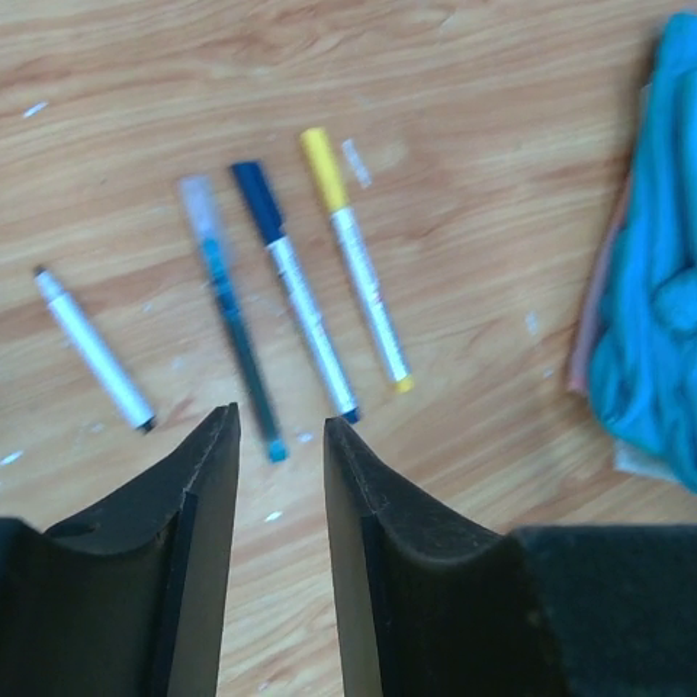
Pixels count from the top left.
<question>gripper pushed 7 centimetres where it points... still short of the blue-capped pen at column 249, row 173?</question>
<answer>yes</answer>
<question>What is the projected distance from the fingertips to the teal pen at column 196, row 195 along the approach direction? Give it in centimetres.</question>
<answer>14.6 centimetres</answer>
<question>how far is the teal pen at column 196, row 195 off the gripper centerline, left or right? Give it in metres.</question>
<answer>0.043 metres to the left</answer>
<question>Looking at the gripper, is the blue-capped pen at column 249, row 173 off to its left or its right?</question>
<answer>left</answer>
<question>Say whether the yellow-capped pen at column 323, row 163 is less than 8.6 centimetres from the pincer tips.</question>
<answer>no</answer>
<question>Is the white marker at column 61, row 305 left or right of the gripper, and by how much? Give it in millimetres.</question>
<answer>96 millimetres to the left</answer>
